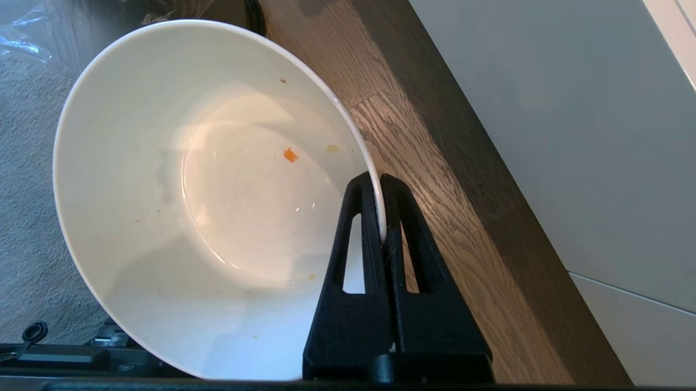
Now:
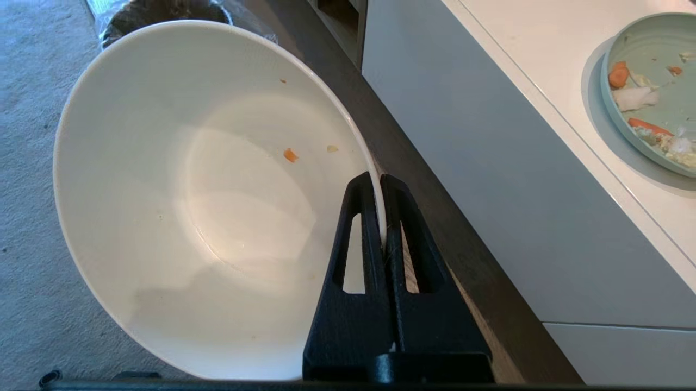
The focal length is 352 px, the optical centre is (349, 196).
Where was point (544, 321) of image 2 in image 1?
[570, 271]
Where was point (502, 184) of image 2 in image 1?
[558, 121]
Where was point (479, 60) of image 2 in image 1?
out of view
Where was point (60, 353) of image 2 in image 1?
[53, 285]
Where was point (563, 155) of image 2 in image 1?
[678, 98]
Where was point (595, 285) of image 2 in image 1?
[659, 258]
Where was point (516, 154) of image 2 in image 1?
[593, 86]
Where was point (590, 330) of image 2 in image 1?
[631, 295]
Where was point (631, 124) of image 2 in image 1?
out of view
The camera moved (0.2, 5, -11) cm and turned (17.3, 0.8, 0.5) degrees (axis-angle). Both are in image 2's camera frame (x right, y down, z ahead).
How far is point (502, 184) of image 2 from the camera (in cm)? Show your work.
In image 1: (558, 121)
Lens distortion: small
Corrected for the turn = (558, 121) rotated by (-17.3, -0.8, -0.5) degrees = (547, 227)
Disparity in x = 547 - 502 = 45 px
Pixels from centre = 547 - 349 = 198 px
Depth = (focal length * move right - pixels from centre * move ahead) / disparity = (352 * 0.2 - 198 * (-11)) / 45 = (70.4 - (-2178)) / 45 = 2248.4 / 45 = 50.0 cm
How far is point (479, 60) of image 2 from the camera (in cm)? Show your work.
In image 1: out of view, so can't triangulate
Depth by eye: about 41.2 cm
